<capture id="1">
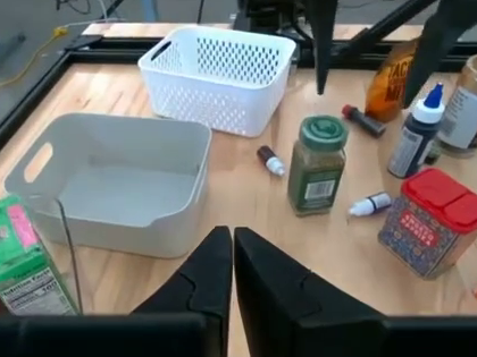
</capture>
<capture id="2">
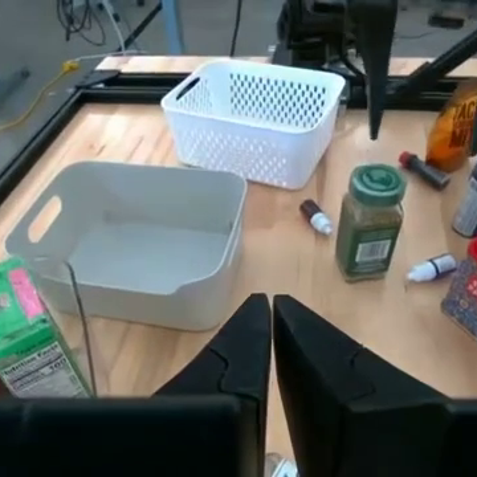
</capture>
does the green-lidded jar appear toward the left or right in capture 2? Right
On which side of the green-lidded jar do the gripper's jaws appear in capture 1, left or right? Left
